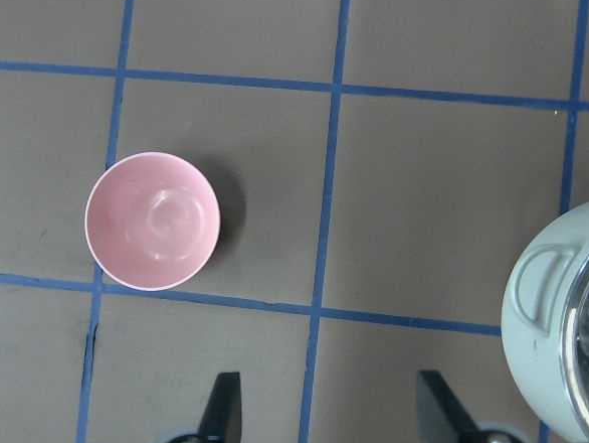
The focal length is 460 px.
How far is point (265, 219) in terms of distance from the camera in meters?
0.499

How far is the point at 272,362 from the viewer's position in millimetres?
491

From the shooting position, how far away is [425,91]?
19.37 inches

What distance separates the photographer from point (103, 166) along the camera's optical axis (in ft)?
1.694

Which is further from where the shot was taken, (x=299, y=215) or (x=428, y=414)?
(x=299, y=215)

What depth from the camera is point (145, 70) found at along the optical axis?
51.7 cm

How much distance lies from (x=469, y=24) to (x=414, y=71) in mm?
76

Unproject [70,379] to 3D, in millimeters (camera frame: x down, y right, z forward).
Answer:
(173, -246, 509)

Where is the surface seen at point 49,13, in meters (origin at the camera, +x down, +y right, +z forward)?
(-0.237, -0.279, 0.530)

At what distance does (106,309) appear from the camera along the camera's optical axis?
1.670 ft

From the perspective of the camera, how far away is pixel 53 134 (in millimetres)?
523

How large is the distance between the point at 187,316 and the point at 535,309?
337mm

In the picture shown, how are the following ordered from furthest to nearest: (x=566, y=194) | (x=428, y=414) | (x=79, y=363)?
(x=79, y=363) > (x=566, y=194) > (x=428, y=414)

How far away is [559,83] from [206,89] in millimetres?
371

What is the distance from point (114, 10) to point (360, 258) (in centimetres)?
38.9

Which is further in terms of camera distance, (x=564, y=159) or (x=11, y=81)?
(x=11, y=81)

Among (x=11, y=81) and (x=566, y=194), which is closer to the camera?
(x=566, y=194)

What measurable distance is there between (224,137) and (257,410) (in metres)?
0.294

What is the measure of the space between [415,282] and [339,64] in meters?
0.244

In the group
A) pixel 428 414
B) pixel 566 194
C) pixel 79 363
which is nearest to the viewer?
pixel 428 414

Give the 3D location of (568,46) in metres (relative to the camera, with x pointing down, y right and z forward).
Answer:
(-0.181, 0.284, 0.483)

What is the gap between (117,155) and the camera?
516 mm

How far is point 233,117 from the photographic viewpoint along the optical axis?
50.7 centimetres
